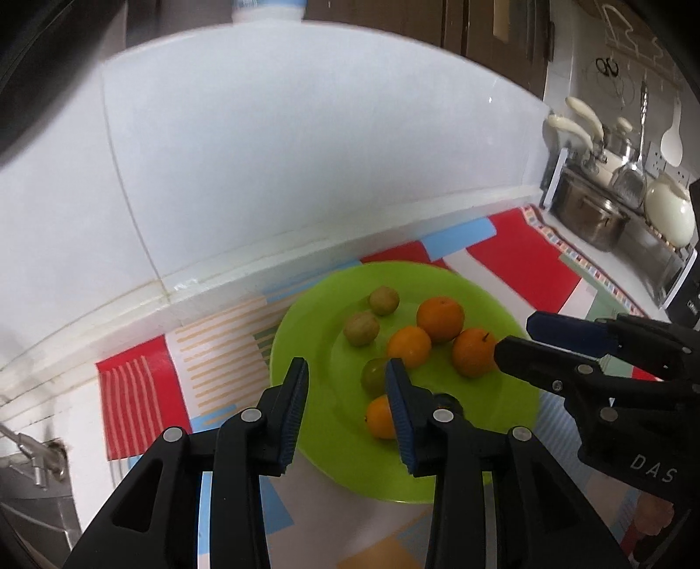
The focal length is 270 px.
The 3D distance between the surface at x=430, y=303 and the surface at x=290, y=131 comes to 17.6 centimeters.
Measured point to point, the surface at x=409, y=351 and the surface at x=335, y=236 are 13.5 centimeters apart.
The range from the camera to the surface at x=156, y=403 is 16.5 centimeters.
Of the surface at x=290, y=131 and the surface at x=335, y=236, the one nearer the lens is the surface at x=290, y=131.
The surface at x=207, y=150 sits 15.0 centimeters from the camera.
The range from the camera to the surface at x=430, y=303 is 21.0 centimeters.
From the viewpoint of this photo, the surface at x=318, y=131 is 18.6 centimeters away.
